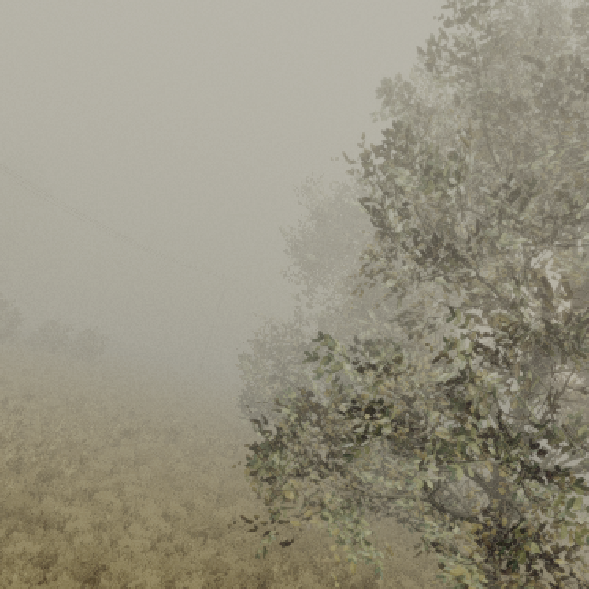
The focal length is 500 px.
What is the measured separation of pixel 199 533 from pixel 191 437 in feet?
33.2

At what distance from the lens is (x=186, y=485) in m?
14.9

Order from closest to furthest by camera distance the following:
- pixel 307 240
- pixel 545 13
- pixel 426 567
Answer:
pixel 545 13 < pixel 426 567 < pixel 307 240

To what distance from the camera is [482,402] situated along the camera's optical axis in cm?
648

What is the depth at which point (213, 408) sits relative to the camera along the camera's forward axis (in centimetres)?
3347

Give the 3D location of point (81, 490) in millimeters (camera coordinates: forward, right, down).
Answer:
(12594, -5527, 5129)

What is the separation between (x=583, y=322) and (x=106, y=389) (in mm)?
26517

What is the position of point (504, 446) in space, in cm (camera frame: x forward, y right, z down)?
(633, 269, 198)

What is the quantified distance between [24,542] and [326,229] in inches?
716

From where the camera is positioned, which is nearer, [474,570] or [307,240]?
[474,570]

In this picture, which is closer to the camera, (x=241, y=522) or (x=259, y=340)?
(x=241, y=522)

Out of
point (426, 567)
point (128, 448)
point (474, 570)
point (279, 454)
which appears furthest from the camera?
point (128, 448)

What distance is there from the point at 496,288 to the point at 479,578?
4.34 m

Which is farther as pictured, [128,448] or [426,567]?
[128,448]

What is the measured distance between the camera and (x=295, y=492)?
946cm

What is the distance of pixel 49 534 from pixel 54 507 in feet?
4.70

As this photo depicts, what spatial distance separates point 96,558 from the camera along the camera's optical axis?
881 centimetres

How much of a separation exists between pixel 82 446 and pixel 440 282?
12.0 metres

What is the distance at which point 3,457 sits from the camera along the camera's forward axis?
1238cm

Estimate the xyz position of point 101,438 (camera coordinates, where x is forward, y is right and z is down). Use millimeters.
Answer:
(17218, -6765, 5129)

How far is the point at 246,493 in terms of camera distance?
1575 cm
